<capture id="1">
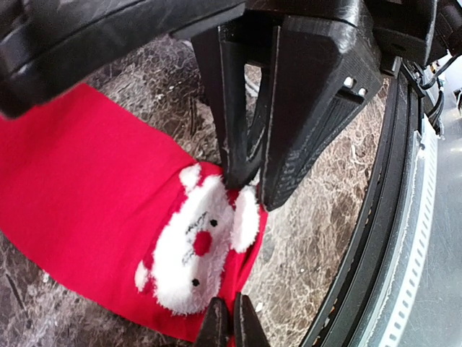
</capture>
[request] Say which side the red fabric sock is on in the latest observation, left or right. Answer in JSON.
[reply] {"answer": "left"}
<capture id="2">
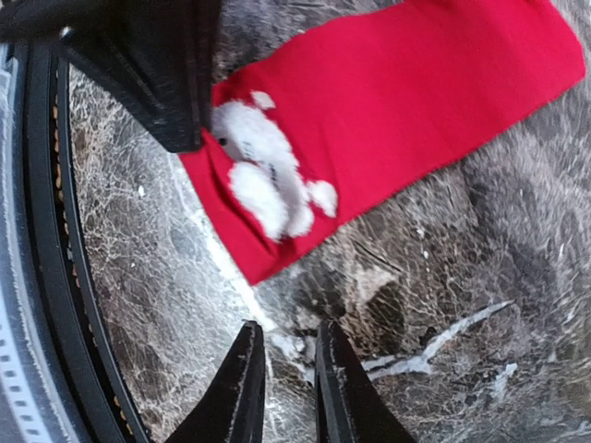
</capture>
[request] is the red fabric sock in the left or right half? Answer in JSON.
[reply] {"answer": "right"}
